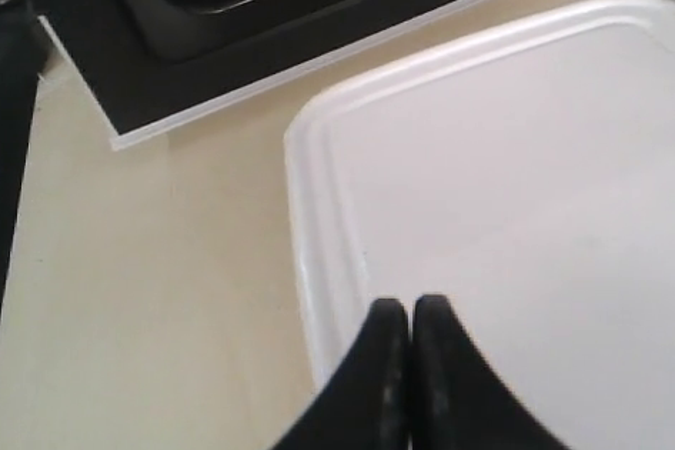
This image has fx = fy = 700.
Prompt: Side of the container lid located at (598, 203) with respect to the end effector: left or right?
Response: Right

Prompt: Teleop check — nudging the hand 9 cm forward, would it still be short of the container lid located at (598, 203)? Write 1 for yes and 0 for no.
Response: 1

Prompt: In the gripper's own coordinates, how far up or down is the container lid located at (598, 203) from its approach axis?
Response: 3.0 cm down

